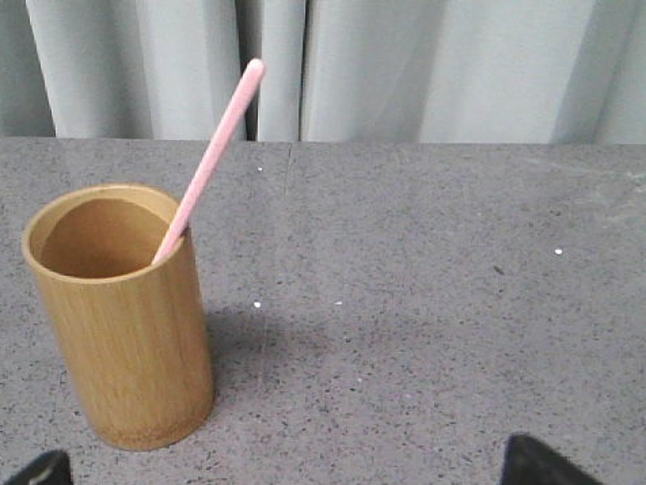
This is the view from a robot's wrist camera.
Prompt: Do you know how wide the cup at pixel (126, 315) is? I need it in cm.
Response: It's about 7 centimeters across.

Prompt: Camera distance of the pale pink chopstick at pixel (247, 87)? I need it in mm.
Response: It's roughly 262 millimeters from the lens.

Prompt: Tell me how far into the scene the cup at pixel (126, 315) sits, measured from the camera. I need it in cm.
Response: It's roughly 31 centimeters from the lens.

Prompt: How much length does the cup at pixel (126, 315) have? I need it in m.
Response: It comes to about 0.15 meters.

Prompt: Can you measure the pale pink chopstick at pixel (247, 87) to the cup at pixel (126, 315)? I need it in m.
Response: approx 0.12 meters

